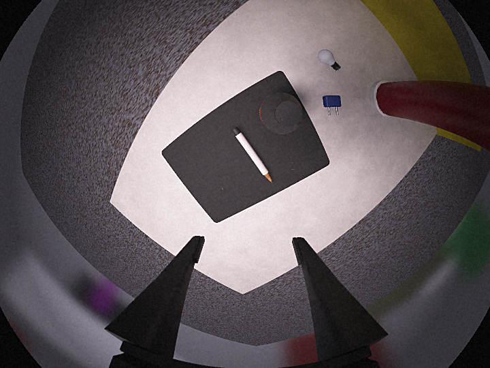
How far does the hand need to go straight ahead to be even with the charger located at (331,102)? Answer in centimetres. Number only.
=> 23.6
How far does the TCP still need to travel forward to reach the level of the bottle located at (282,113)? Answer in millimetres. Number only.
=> 99
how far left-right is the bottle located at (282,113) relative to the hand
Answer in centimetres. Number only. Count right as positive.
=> +3.7
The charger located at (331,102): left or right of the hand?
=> right
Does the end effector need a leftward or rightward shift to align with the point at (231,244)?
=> left
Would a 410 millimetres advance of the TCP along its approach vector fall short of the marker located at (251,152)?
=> No.
